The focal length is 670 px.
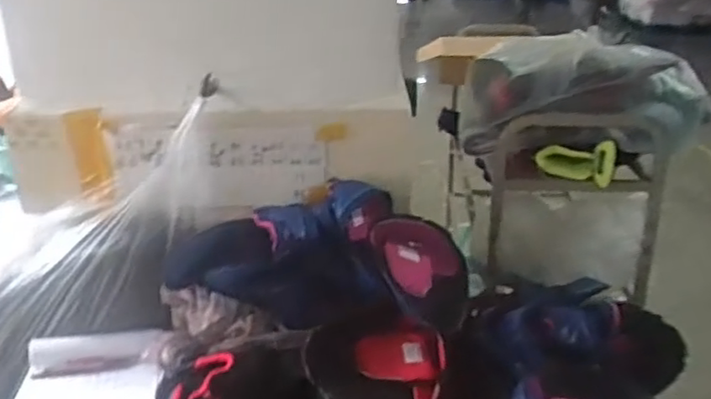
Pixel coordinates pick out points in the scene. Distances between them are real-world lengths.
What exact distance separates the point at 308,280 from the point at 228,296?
5.45 inches

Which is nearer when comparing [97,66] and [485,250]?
[97,66]

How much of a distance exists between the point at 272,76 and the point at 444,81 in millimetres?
1527

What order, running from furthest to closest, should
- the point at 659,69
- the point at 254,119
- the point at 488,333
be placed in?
the point at 659,69, the point at 254,119, the point at 488,333

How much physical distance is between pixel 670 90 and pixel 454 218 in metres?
1.468

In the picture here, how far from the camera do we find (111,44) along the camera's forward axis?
3.651ft

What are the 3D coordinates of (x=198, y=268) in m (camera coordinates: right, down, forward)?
(-0.245, 0.108, 1.051)

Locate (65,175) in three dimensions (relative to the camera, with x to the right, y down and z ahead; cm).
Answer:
(-47.0, -4.0, 109.3)

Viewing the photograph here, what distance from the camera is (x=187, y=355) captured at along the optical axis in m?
1.010

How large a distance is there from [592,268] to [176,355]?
0.725 m

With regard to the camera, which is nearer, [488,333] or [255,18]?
[488,333]

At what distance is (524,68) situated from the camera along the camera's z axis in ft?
4.018

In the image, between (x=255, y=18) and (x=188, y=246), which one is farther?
(x=255, y=18)

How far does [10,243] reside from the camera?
3.785 ft

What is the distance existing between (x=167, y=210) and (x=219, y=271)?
134mm

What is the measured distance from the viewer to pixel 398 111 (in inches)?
43.04

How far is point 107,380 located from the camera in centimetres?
99.6

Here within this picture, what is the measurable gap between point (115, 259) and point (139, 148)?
0.187m

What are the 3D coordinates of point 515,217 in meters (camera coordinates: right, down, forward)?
(0.301, 0.035, 1.257)

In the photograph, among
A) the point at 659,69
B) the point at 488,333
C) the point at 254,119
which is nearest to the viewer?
the point at 488,333

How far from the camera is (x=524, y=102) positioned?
1.239 metres

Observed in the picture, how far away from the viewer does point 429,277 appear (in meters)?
1.033

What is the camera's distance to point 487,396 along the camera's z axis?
0.955 meters
